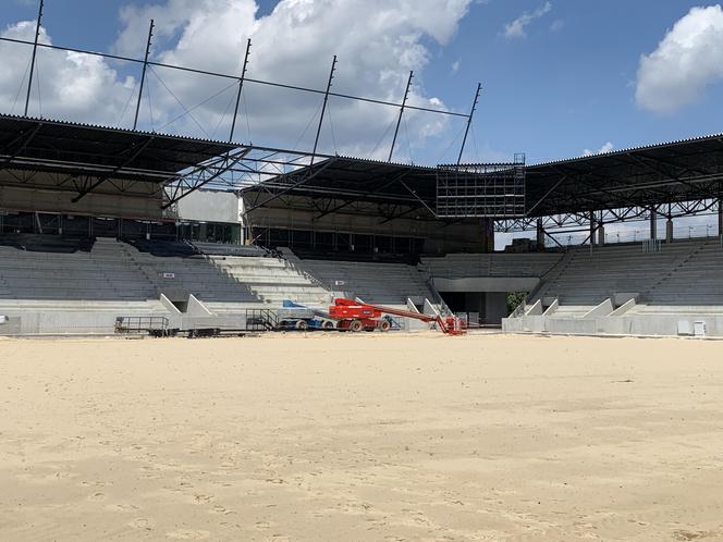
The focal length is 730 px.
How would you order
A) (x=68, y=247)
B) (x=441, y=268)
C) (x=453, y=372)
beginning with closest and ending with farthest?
(x=453, y=372), (x=68, y=247), (x=441, y=268)

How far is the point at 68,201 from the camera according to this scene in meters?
51.3

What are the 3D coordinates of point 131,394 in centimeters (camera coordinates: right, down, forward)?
(-476, 256, 1513)

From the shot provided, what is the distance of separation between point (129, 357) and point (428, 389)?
1223 centimetres

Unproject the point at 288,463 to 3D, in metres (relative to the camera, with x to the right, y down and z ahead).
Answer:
(-0.92, 2.40, 9.12)

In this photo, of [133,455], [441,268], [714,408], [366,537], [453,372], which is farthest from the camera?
[441,268]

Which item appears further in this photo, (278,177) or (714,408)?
(278,177)

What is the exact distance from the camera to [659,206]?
195 ft

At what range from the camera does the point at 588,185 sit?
56000 millimetres

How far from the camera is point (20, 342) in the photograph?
32.7m

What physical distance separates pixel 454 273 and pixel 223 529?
57.8 m

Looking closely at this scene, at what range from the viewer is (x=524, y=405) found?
14273 millimetres

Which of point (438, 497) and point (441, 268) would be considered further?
point (441, 268)

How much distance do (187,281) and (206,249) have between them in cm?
691

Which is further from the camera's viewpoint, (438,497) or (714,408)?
(714,408)

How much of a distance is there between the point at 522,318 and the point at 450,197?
11360 mm

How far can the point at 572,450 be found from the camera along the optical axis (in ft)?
33.3

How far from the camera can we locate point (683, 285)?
50844 mm

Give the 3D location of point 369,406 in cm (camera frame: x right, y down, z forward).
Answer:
(16, 258, 1391)

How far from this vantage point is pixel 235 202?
59.9 metres

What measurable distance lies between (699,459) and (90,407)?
10001mm

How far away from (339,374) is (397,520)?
12792 mm

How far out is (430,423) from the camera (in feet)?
39.7
